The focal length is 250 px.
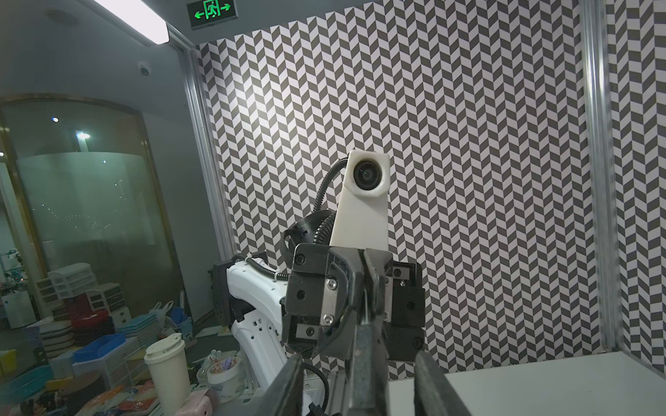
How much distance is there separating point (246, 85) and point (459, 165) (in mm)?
607

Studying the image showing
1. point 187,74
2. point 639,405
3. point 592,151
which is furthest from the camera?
point 187,74

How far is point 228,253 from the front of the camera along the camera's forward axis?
73.8 cm

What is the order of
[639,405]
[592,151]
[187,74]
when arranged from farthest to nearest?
[187,74] → [592,151] → [639,405]

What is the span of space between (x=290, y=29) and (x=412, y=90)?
352mm

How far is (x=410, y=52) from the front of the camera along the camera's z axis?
0.630 m

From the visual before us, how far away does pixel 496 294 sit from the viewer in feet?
2.074

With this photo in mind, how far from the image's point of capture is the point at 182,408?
2.075 ft

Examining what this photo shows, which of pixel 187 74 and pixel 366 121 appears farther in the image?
pixel 187 74

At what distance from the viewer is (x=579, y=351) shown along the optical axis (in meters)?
0.599

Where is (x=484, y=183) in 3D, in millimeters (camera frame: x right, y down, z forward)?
(404, -60, 619)

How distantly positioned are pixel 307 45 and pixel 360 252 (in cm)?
66.5

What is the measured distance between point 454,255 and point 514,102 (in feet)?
1.299

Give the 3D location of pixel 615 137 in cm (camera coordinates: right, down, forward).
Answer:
(67.9, -16.2, 53.6)

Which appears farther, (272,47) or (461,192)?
(272,47)

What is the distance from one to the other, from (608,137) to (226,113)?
97.8 centimetres

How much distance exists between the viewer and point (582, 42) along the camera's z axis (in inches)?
22.08

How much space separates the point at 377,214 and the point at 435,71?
23.34 inches

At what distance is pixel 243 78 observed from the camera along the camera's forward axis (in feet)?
2.333

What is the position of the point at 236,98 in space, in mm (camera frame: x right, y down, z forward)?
(-258, -279, 718)

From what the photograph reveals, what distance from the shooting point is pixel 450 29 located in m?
0.610

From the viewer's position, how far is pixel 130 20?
0.552 meters

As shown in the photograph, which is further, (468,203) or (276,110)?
(276,110)
